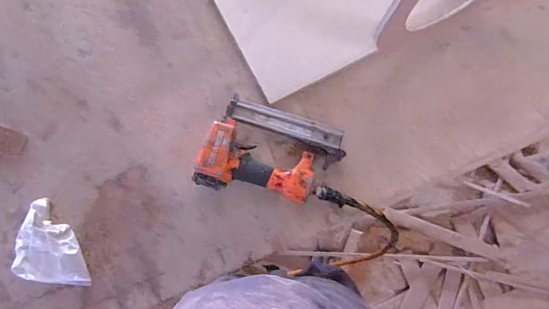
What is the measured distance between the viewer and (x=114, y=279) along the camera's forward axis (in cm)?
67.3

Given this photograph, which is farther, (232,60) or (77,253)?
(232,60)

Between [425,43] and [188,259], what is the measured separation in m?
0.548

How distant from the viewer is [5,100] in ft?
2.366

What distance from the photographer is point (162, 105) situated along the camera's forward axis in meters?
0.738

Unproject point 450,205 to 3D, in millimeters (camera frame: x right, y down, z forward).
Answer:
(590, 179, 1451)

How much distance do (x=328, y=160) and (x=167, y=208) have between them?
292 millimetres

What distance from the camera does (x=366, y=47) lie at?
71.9 centimetres

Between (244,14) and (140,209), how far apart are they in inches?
16.02

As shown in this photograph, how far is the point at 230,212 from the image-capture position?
69.9 cm

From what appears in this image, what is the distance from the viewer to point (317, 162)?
0.703 metres

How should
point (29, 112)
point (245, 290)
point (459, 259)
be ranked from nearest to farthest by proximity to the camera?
point (245, 290)
point (29, 112)
point (459, 259)

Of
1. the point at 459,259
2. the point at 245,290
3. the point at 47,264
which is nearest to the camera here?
the point at 245,290

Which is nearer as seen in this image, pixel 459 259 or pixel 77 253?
pixel 77 253

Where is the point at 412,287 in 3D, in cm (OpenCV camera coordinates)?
(46.6, 45.5, 141.4)

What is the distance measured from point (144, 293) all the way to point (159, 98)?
355 mm

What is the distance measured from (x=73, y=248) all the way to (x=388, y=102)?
0.602m

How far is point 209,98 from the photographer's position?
29.04 inches

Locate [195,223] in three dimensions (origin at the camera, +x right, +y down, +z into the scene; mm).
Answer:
(-142, 122, 700)

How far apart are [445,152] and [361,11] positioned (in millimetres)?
278

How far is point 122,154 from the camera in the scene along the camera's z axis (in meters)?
0.718

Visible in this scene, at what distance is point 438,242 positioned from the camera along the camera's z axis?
143.9 cm

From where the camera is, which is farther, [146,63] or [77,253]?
[146,63]
